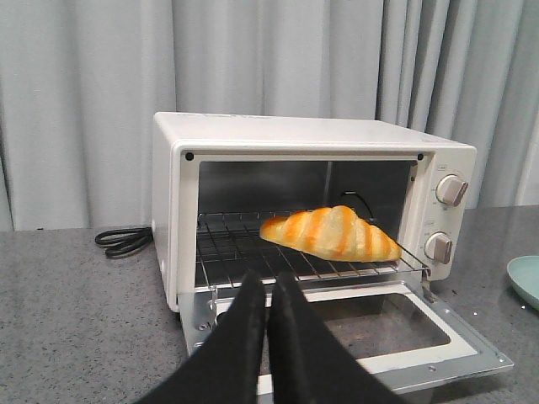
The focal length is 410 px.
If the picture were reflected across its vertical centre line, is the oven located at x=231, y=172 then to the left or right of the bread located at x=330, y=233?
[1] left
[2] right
2
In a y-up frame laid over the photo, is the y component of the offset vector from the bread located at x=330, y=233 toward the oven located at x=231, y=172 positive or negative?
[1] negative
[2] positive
2
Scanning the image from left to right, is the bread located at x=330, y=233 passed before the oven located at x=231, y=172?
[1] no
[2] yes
1
